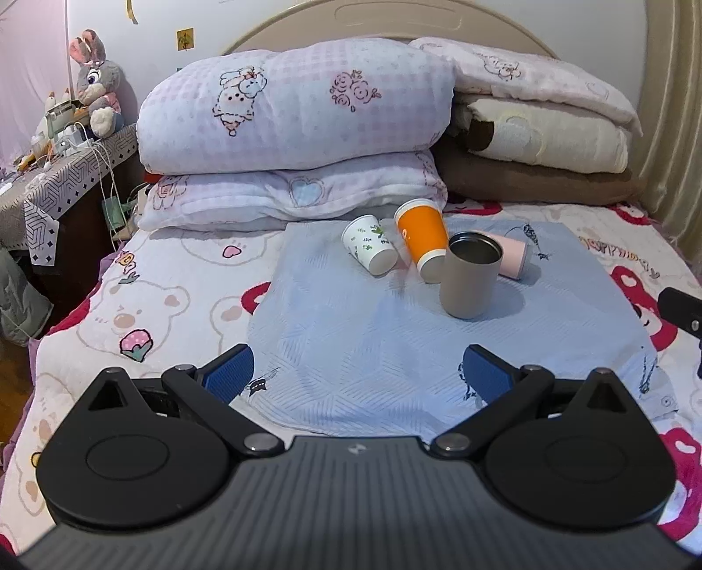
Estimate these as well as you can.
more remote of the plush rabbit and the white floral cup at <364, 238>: The plush rabbit.
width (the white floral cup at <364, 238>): 6.1 centimetres.
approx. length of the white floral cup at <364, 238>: 9.9 centimetres.
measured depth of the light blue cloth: 40.8 centimetres.
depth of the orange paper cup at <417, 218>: 53.2 centimetres.
